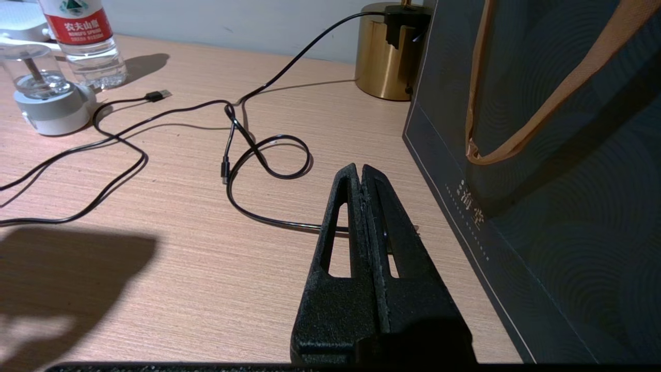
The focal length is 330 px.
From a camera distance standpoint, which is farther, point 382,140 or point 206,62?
point 206,62

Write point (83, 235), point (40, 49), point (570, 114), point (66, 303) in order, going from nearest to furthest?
point (570, 114)
point (66, 303)
point (83, 235)
point (40, 49)

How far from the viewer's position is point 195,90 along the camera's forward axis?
1.530ft

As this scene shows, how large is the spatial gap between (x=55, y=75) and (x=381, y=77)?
38.2cm

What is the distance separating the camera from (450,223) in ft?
1.03

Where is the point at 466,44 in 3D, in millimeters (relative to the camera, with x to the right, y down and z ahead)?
(102, -112, 258)

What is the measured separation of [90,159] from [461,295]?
0.38 m

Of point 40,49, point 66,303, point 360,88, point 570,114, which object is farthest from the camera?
point 360,88

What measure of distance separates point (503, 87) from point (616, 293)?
0.13 meters

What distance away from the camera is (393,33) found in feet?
1.36

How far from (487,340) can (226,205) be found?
241 millimetres

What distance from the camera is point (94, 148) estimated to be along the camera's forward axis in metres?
0.36

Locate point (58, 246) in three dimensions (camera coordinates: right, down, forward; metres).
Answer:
(-0.224, 0.046, 0.271)

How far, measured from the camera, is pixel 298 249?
282mm

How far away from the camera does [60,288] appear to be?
24.6 cm

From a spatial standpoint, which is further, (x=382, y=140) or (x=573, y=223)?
(x=382, y=140)

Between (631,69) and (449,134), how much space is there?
15.8 centimetres

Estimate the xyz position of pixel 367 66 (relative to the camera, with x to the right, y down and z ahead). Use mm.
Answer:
(47, -172, 470)

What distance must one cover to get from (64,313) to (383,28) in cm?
43.0

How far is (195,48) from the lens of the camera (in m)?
0.56

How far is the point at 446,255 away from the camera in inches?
11.50

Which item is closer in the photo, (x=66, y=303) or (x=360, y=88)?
(x=66, y=303)

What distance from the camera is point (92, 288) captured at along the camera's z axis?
0.25 m
